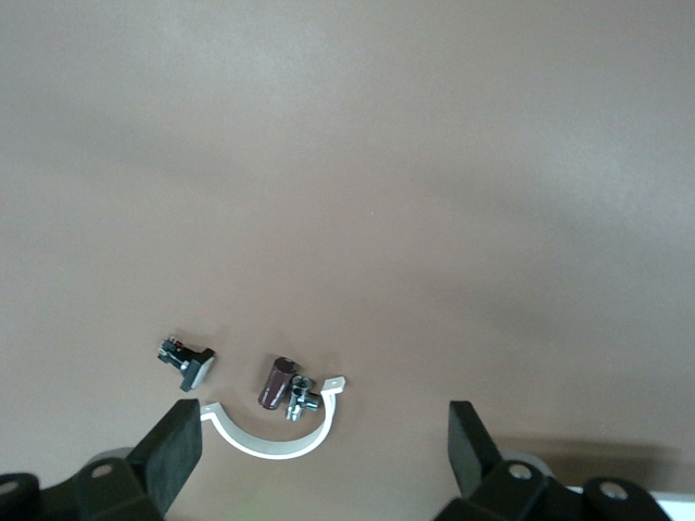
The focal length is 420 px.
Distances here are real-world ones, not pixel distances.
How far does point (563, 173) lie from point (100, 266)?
53.0 cm

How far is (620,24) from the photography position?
0.375m

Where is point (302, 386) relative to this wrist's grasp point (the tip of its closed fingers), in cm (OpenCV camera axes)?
(-4.9, 8.8, 35.5)

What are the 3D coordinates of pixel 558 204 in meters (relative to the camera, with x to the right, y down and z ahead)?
(0.214, -0.063, 0.432)

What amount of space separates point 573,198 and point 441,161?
0.463 feet

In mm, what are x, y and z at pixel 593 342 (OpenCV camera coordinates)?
(278, 89, 479)

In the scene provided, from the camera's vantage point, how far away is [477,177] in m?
0.430

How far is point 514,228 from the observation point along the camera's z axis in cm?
44.4

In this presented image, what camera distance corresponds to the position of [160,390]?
0.556 metres

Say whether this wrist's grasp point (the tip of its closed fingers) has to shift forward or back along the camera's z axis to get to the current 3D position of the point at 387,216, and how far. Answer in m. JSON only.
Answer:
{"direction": "forward", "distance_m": 0.288}

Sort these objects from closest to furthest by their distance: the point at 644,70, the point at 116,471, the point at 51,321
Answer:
1. the point at 116,471
2. the point at 644,70
3. the point at 51,321

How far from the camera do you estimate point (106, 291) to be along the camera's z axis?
0.513 meters

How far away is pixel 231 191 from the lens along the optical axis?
45.8 centimetres

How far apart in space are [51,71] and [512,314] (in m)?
0.557

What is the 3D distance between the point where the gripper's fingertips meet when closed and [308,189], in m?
0.321

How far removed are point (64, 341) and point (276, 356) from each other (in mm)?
281

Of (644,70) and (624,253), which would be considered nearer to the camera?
(644,70)

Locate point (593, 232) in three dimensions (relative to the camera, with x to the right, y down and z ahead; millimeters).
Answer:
(254, -34, 438)

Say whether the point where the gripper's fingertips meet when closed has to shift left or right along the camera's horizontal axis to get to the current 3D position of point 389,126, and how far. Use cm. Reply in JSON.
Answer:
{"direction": "right", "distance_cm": 4.9}

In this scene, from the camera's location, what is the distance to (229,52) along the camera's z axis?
0.411 meters

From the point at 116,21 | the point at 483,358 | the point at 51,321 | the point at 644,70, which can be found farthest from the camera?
the point at 51,321

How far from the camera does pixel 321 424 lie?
0.540m

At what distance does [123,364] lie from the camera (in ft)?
1.796

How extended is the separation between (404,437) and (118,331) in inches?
15.40

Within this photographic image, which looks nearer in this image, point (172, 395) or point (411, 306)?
point (411, 306)

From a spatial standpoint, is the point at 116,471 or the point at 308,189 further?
the point at 308,189

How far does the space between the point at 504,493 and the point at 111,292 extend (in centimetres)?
53.2
